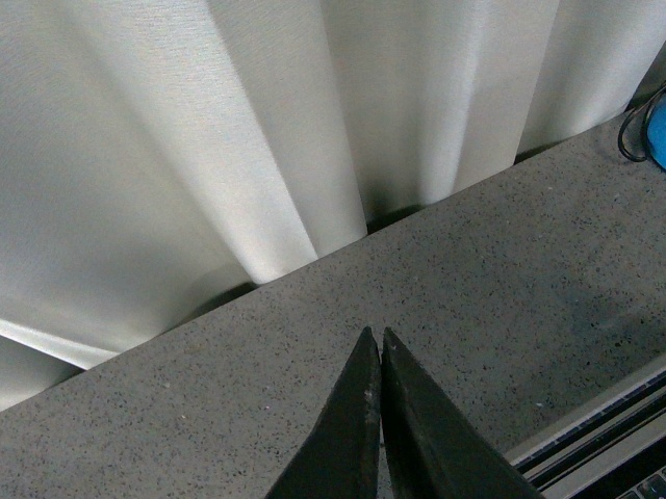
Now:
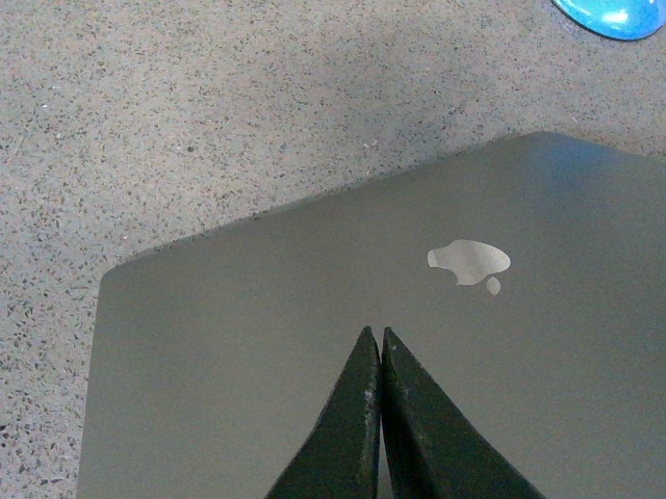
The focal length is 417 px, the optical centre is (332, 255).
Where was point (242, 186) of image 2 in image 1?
hidden
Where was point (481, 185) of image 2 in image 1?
out of view
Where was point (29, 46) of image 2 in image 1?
[247, 376]
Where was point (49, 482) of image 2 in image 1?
out of view
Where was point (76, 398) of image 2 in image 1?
out of view
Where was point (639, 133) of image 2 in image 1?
out of view
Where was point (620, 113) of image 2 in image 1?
out of view
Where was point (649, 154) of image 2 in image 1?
out of view
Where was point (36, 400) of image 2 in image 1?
out of view
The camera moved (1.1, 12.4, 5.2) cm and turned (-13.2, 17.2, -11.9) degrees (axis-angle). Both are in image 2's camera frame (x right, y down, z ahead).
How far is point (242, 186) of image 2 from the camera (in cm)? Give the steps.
Same point in image 1: hidden, so can't triangulate
Estimated depth ~ 24.8 cm
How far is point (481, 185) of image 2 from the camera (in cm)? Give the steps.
Same point in image 1: out of view, so can't triangulate
Estimated depth ~ 27.9 cm
